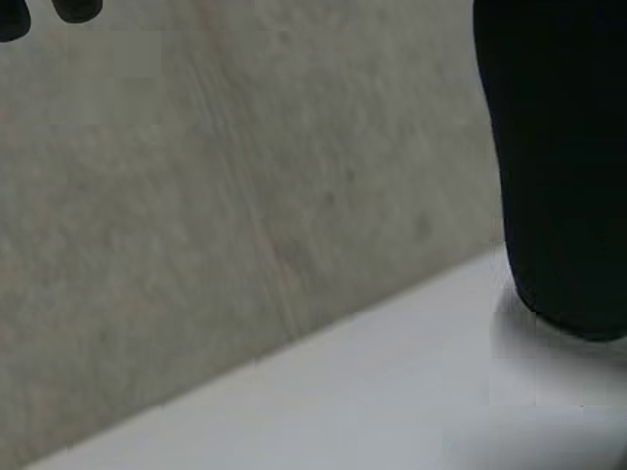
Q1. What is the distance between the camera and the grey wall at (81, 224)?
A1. 59.9 cm.

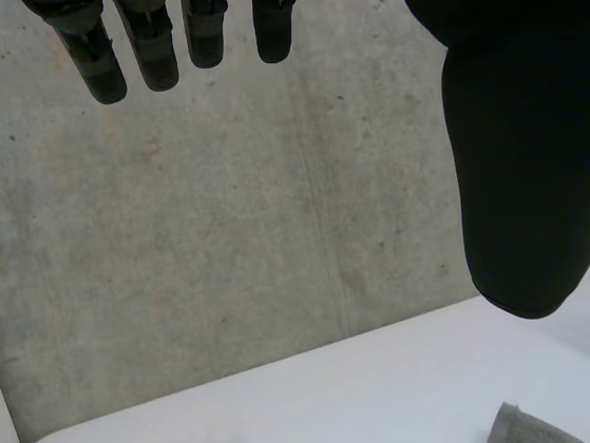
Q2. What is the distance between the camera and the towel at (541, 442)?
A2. 36.3 cm.

